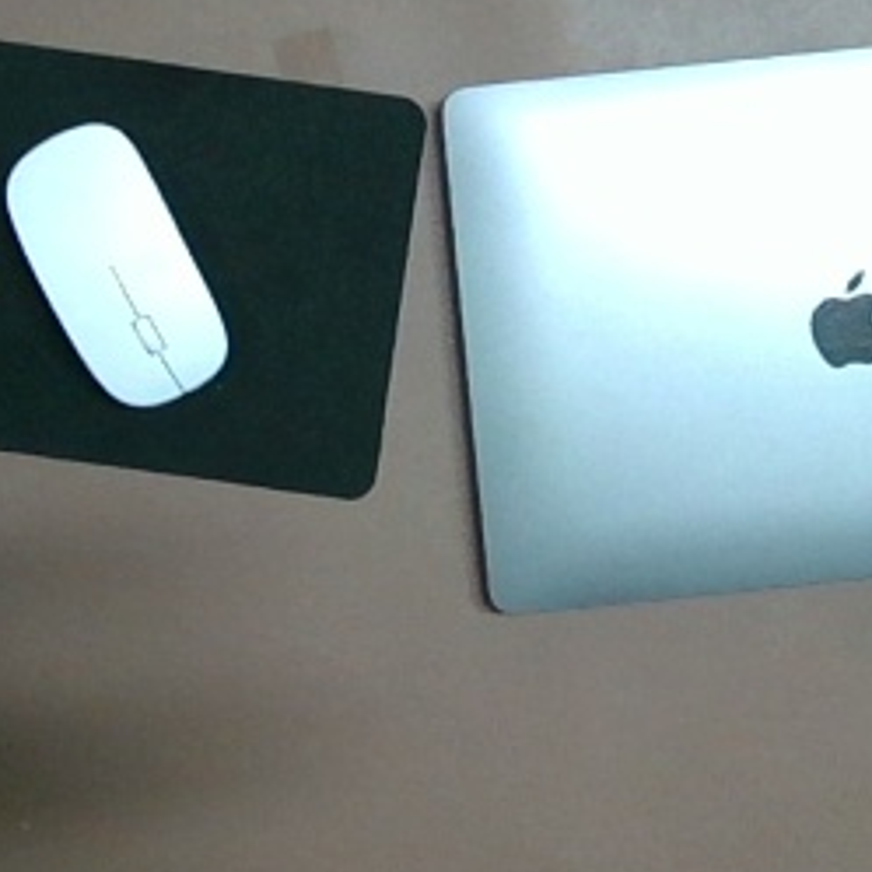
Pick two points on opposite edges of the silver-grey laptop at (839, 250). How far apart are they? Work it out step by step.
Real size ≈ 20.9 cm
Edge pixels: (820, 52), (871, 572)
Apparent size = √((871 − 820)² + (572 − 52)²) = 522 px
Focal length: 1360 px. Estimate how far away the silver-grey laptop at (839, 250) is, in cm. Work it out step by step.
Depth = focal length × real size / apparent size = 1360 × 20.9 / 522 = 54.5 cm
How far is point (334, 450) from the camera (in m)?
0.551
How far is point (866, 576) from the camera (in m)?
0.555
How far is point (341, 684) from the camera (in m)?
0.562
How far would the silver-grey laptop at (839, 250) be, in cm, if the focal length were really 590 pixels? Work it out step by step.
Depth = focal length × real size / apparent size = 590 × 20.9 / 522 = 23.6 cm
